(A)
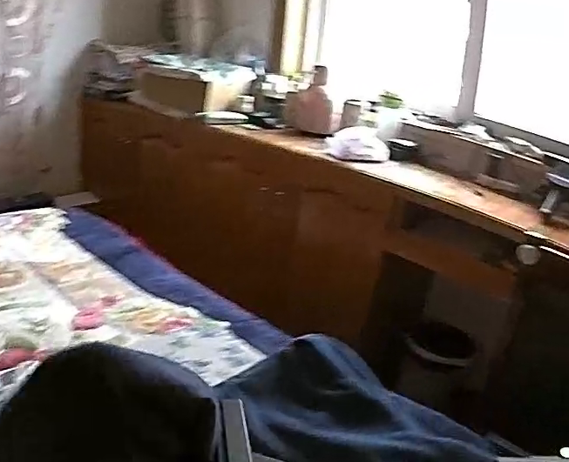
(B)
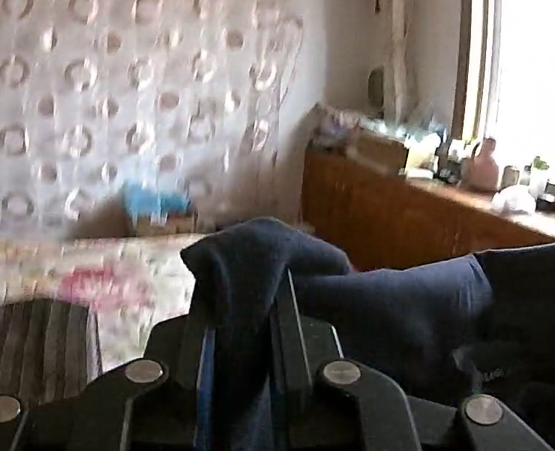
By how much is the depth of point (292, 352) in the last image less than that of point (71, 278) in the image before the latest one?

1.04m

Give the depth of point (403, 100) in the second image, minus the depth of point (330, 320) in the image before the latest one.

0.72m

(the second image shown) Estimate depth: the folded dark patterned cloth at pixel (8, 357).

0.40m

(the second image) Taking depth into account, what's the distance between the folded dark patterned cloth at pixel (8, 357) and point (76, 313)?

0.11m

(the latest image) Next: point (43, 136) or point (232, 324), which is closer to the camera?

Point (232, 324)

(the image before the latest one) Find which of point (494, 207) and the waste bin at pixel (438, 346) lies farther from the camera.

The waste bin at pixel (438, 346)

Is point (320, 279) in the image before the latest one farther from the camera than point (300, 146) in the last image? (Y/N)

N

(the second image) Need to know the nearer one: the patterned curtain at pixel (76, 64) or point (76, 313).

Point (76, 313)

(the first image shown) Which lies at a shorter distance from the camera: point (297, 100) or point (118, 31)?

Point (297, 100)

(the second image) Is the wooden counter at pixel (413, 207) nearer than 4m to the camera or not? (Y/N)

Y

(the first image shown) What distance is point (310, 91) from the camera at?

1.78m

